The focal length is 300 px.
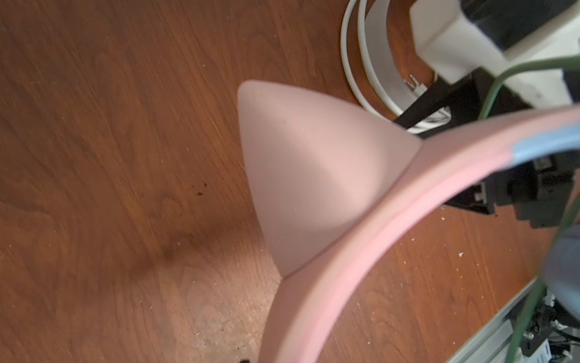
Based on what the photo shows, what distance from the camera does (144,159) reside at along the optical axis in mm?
233

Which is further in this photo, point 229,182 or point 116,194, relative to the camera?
point 229,182

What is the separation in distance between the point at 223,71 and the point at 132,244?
0.518 feet

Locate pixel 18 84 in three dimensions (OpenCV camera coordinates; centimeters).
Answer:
(-19.0, -6.3, 20.0)

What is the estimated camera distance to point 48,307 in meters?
0.197

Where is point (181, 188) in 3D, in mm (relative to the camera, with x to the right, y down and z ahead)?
(-92, 6, 245)

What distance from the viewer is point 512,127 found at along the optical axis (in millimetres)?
65

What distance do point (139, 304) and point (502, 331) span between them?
486mm

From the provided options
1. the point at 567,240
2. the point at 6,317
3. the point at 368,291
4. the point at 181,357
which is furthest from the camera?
the point at 368,291

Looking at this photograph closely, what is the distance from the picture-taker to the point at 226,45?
27.1cm

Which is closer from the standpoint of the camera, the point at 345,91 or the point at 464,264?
the point at 345,91

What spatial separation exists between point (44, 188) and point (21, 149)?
1.12 inches

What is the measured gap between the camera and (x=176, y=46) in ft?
0.824

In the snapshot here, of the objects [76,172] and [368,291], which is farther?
[368,291]

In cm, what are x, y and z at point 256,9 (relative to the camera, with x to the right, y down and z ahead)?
(-3.3, -14.9, 28.8)

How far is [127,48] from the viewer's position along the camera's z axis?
0.765ft

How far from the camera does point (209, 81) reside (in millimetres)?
262

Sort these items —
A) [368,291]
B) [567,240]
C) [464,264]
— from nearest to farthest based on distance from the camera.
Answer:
[567,240]
[368,291]
[464,264]

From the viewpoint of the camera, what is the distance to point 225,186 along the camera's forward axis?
26.2 cm

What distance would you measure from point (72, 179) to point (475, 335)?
49.7 cm

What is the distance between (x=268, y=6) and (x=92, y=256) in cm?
25.7

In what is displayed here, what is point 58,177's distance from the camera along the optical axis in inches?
8.10

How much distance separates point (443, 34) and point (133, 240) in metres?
0.231
